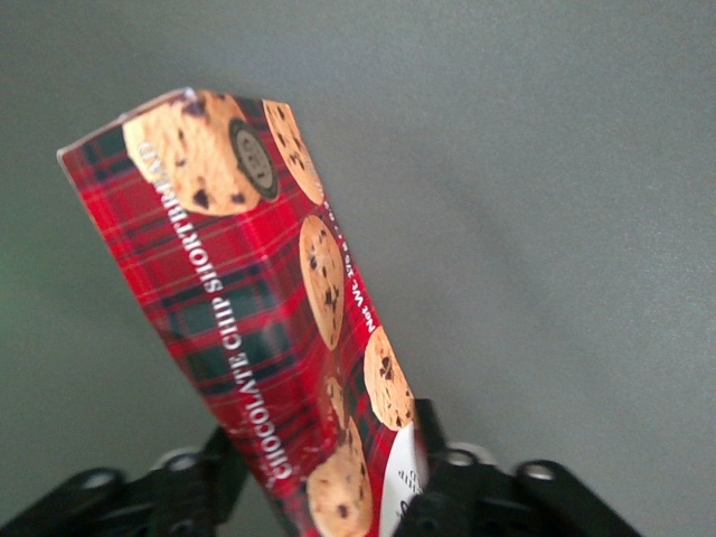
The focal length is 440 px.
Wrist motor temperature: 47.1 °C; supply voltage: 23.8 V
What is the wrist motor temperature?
The wrist motor temperature is 47.1 °C.
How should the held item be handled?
Grip the box gently so that it isn't crushed and the cookies inside don't break.
Estimate how far the box at pixel column 242, row 291 lies from the surface at column 124, row 96 in the physical scene. (in centimetres)
Around 12.3 cm
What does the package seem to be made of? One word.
Cardboard
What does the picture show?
A red tartan box of chocolate chip shortbread is held between black gripper fingers against a plain grey-green surface.
